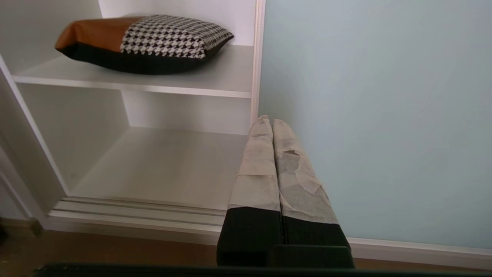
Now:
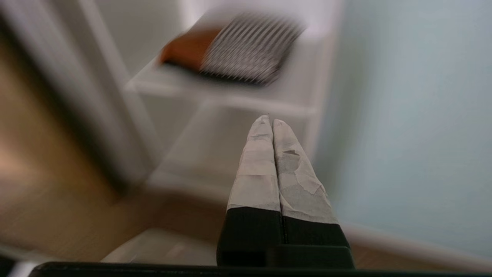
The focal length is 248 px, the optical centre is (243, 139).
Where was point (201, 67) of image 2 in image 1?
[117, 53]
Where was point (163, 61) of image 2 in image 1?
[65, 47]
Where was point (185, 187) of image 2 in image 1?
[101, 223]
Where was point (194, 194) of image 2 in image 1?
[114, 231]
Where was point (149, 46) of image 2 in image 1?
[54, 45]
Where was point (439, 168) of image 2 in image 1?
[390, 137]
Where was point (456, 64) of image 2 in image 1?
out of view
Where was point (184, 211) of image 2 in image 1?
[99, 256]
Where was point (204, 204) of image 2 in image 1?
[129, 244]
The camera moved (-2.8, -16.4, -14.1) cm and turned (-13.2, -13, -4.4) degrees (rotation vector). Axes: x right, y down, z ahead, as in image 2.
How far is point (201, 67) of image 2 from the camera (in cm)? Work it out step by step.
Match in image 1: (117, 53)
Lens distortion: small
Corrected for the turn = (117, 53) rotated by (13.2, 13, 4.4) degrees = (181, -15)
Parallax in y = -15 - 67 = -82 px
Pixels from centre = -15 - 139 = -154 px
Depth = (focal length * move down - pixels from centre * move ahead) / parallax = (248 * (-16.4) - (-154) * (-14.1)) / (-82) = (-4067.2 - 2171.4) / (-82) = -6238.6 / (-82) = 76.1 cm
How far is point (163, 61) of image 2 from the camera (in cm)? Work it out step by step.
Match in image 1: (65, 47)
Lens distortion: small
Corrected for the turn = (65, 47) rotated by (13.2, 13, 4.4) degrees = (134, -20)
Parallax in y = -20 - 61 = -81 px
Pixels from centre = -20 - 139 = -159 px
Depth = (focal length * move down - pixels from centre * move ahead) / parallax = (248 * (-16.4) - (-159) * (-14.1)) / (-81) = (-4067.2 - 2241.9) / (-81) = -6309.1 / (-81) = 77.9 cm
